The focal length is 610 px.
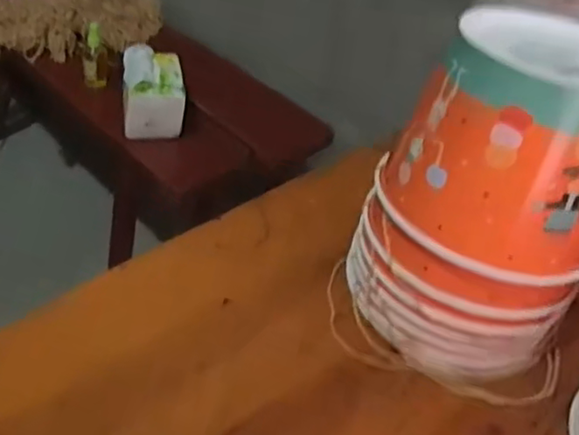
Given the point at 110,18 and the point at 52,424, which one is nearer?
the point at 52,424

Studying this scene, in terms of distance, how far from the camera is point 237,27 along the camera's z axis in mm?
1099

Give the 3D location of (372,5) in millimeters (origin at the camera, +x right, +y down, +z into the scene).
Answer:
(151, -394, 1135)

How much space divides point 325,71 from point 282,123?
0.137m

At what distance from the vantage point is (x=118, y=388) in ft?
1.497

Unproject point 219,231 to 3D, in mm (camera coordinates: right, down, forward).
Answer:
(-67, 13, 579)

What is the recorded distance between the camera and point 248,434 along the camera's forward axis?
0.451 m

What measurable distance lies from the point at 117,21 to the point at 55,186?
1.978ft

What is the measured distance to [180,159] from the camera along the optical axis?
986 mm

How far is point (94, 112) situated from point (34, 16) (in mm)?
234

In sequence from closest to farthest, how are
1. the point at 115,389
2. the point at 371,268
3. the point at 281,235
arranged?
the point at 115,389
the point at 371,268
the point at 281,235

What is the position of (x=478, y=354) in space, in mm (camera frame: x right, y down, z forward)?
(136, 98, 491)

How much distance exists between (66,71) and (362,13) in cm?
56.9

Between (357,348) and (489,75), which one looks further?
(357,348)

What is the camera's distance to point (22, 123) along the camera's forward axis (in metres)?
1.629

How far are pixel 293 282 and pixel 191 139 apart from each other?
19.56 inches

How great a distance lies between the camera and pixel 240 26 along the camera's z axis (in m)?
1.098

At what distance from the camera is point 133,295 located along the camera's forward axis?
500 millimetres

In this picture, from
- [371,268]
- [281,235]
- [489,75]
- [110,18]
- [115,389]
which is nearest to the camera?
[489,75]

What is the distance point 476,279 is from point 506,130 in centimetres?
12.1

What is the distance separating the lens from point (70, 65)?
1106mm

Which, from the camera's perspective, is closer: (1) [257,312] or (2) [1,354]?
(2) [1,354]

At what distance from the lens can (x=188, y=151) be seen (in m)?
0.984
